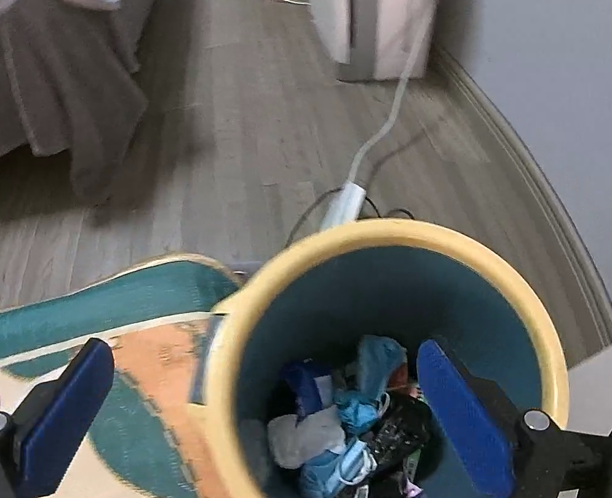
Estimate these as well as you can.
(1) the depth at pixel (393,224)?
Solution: 29.4 cm
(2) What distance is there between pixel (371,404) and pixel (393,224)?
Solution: 19.3 cm
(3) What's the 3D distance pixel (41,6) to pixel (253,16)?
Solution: 86.3 cm
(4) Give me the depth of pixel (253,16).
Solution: 111.6 cm
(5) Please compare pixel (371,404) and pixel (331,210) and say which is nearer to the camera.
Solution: pixel (371,404)
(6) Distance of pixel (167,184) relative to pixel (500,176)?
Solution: 66.2 cm
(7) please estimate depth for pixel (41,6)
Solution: 39.7 cm
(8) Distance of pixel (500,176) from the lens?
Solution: 68.6 cm
